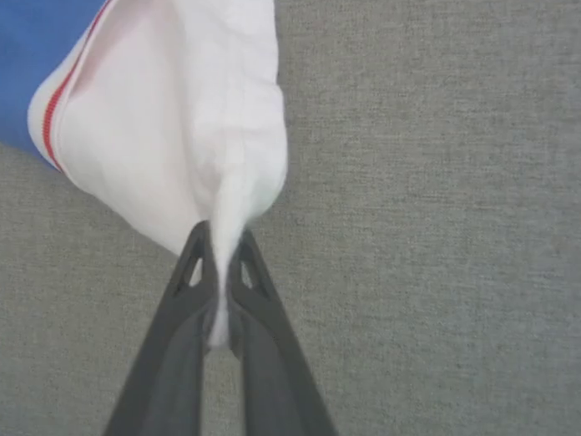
Taking depth into account, the surface at (334, 335) and the surface at (562, 215) are 0.082 m apart.
The scene depth at the surface at (27, 319) is 0.176 m.
The camera's distance to the surface at (334, 335) comes out to 0.153 m.
The straight-line distance between the surface at (68, 230) and the surface at (569, 249) is 0.188 m.
The camera sees the surface at (68, 230) at a depth of 0.172 m.
From the lens, the surface at (396, 350) is about 0.150 m away.
